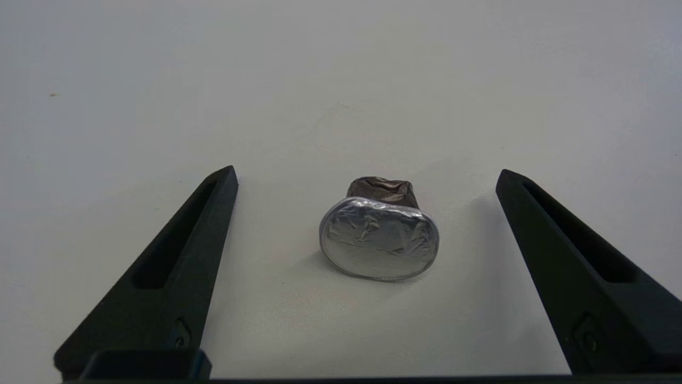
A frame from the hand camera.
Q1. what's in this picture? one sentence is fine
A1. a small crumpled object with a shiny silver face and a dark brown back sits on a plain pale surface between two black gripper fingers.

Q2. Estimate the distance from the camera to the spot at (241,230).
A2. Around 0.122 m.

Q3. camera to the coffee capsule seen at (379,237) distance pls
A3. Around 0.102 m.

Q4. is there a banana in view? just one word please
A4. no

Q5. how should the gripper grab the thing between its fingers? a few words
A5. gently, by its two sides

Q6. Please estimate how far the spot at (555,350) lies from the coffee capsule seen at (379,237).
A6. Around 0.073 m.

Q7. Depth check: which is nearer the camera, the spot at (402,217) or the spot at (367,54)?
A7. The spot at (402,217).

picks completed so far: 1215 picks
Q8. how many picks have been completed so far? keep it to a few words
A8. 1215 picks

